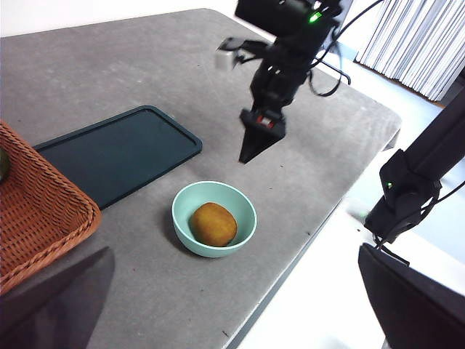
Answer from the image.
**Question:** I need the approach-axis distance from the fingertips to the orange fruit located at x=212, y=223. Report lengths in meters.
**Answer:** Roughly 0.303 meters.

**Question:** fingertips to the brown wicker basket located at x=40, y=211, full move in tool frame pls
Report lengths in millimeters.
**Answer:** 265 millimeters to the left, 130 millimeters down, 294 millimeters forward.

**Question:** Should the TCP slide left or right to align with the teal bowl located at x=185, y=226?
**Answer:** Left.

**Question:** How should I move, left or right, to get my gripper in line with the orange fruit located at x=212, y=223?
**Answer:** Left.

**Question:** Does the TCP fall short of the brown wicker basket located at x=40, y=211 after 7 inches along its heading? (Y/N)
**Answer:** Y.

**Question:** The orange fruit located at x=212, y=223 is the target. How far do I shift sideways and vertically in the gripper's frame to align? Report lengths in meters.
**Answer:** 0.037 meters to the left, 0.154 meters down.

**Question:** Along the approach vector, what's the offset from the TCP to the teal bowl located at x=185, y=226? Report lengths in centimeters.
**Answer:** Roughly 32.3 centimeters.

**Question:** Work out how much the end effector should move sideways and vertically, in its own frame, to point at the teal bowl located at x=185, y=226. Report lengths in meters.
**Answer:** 0.078 meters to the left, 0.170 meters down.

